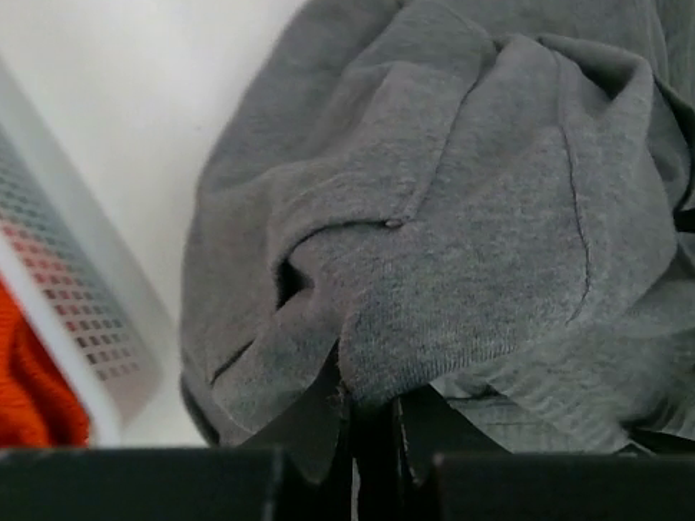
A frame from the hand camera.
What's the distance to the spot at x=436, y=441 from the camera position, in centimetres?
7.7 centimetres.
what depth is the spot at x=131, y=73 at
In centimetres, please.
35.0 centimetres.
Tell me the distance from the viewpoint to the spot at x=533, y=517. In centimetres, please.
2.9 centimetres.
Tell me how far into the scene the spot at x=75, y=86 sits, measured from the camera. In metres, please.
0.358 metres.
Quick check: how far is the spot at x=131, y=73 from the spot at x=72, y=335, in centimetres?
16.9 centimetres.
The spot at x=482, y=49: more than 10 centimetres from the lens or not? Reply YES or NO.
YES.
